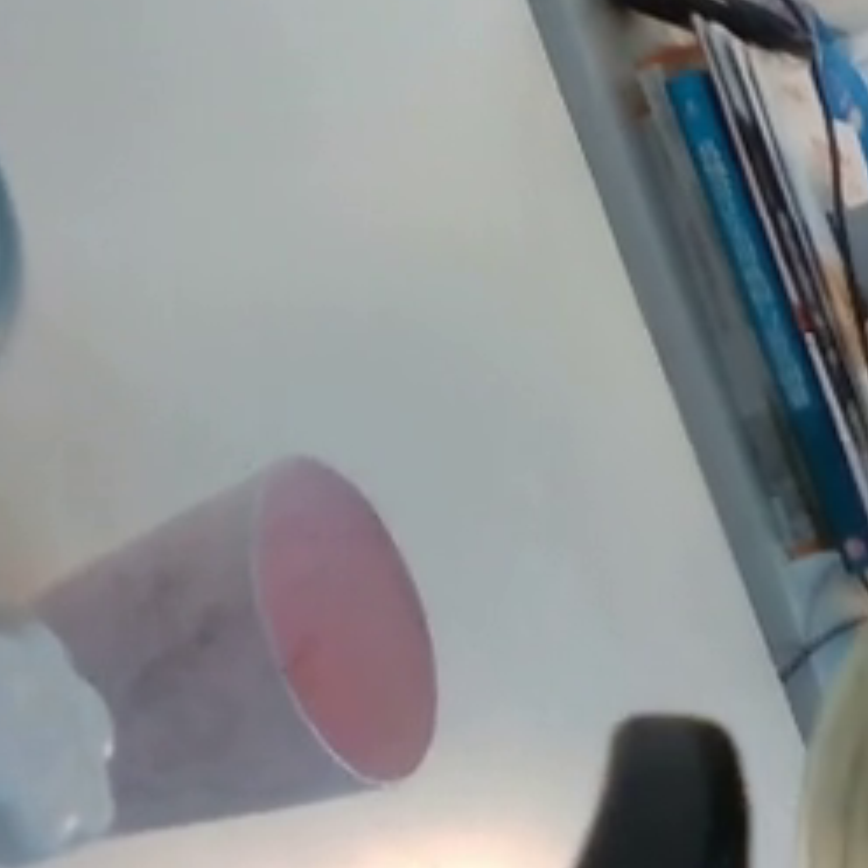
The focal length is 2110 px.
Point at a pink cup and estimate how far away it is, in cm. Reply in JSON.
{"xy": [253, 642], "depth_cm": 47.4}
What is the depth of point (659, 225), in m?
1.34
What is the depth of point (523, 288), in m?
1.02
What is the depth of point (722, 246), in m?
1.41
